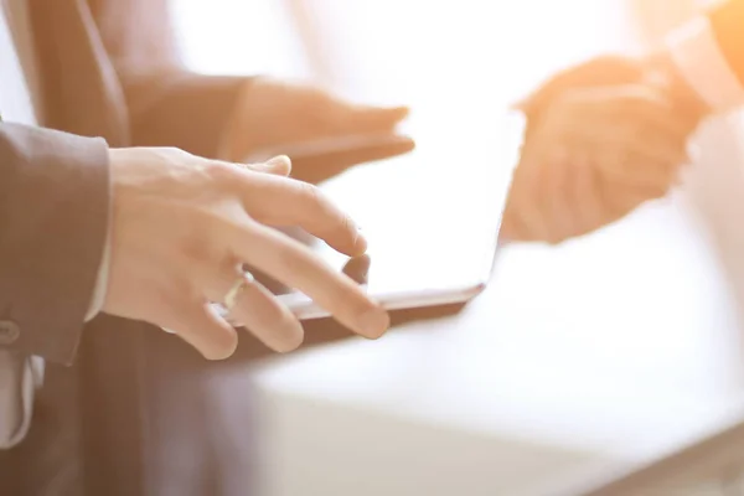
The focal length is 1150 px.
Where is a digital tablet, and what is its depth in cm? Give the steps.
Pixel: (425, 216)
Edges: (234, 323), (522, 129)
Size in the image = √((522 - 234)² + (323 - 129)²) = 347 px
True size ≈ 22.0 cm
Distance = focal length · true size / size in the image = 1150 · 22.0 / 347 = 72.9 cm
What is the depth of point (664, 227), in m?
0.807
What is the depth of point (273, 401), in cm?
71.4
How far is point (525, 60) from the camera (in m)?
0.987
